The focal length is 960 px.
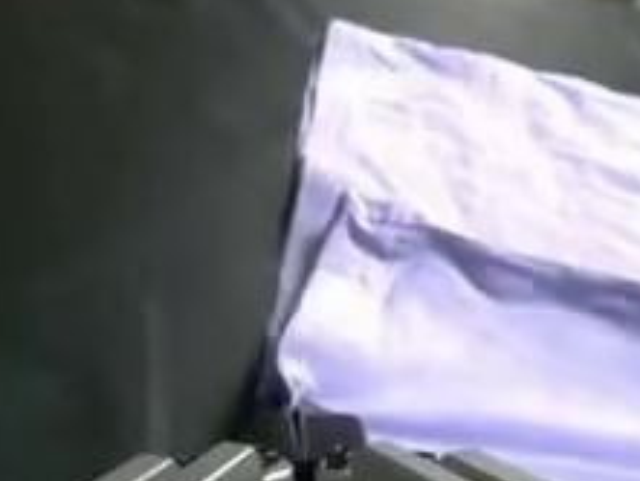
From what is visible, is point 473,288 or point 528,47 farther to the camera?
point 528,47

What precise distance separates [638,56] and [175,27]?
261 mm

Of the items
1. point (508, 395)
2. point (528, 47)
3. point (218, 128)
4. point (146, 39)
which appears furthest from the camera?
point (528, 47)

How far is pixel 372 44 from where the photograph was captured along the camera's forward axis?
17.47 inches

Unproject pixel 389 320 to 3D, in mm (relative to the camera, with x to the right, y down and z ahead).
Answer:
(20, 23, 283)

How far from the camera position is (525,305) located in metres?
0.295

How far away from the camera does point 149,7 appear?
1.486 ft

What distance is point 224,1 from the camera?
18.85 inches

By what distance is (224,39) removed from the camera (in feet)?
1.442

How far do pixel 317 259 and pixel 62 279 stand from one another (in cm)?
7.8

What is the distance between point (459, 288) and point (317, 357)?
5.3 cm

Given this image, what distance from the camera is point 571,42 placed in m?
0.533

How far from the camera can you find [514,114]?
38.8cm

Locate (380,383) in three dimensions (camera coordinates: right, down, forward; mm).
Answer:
(16, 40, 269)

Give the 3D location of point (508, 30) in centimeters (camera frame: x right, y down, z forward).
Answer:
(10.3, -11.6, 52.6)

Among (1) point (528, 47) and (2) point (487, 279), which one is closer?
(2) point (487, 279)

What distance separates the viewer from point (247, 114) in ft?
1.265

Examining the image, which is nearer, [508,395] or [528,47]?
[508,395]

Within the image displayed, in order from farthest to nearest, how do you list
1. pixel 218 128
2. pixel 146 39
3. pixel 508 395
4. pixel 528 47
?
pixel 528 47 > pixel 146 39 > pixel 218 128 > pixel 508 395

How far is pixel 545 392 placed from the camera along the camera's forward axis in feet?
0.905

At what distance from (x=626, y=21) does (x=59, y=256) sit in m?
0.418

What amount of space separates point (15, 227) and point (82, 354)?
0.199 ft

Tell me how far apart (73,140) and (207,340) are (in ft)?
0.369
